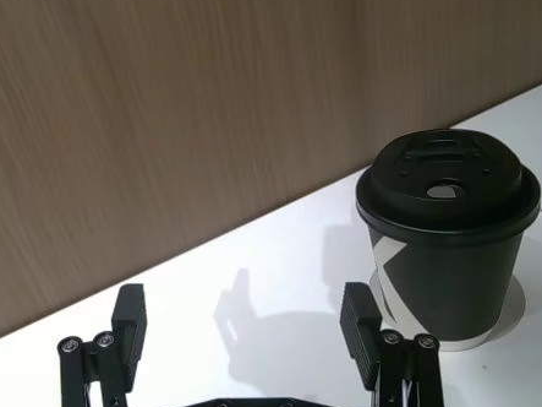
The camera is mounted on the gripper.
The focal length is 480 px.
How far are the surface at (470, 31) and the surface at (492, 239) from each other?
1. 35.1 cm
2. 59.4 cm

1.

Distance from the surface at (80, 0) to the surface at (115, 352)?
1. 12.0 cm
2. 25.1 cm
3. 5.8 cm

2.

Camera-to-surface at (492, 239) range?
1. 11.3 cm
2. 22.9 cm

2.

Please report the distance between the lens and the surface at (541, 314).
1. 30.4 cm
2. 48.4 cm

1.

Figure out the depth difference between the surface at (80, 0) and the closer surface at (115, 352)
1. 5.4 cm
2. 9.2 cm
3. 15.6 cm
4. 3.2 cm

3.

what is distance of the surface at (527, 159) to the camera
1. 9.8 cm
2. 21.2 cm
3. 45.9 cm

3.

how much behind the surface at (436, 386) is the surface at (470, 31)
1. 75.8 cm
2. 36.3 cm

2.

